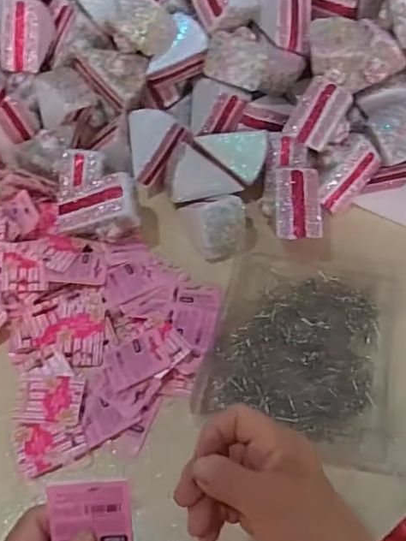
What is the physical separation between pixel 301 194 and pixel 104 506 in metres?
0.399

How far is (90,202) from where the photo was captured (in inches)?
23.34

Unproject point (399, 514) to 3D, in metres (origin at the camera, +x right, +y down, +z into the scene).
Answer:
(0.172, 0.213, 0.469)

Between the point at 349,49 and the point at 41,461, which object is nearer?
the point at 41,461

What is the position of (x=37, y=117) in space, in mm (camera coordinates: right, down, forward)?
(-218, -203, 699)

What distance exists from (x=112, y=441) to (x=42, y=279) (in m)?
0.184

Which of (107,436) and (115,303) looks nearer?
(107,436)

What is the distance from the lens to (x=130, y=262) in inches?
23.20

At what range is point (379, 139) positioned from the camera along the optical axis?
62.4 cm

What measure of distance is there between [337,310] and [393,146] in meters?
0.212

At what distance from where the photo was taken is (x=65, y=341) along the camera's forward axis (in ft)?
1.795

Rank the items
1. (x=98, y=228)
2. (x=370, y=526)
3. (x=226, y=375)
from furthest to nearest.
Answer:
(x=98, y=228), (x=226, y=375), (x=370, y=526)

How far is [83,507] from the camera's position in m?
0.307

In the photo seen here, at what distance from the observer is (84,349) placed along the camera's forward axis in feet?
1.790

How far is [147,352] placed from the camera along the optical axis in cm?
53.0

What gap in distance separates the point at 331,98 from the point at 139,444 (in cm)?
43.6

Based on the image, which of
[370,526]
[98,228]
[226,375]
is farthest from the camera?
[98,228]

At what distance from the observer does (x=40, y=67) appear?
2.388ft

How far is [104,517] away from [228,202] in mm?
358

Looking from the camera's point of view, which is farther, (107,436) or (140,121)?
(140,121)

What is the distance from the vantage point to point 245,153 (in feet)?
2.101

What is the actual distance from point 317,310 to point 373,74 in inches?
12.01

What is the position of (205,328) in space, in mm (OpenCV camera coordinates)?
(3, 59, 551)
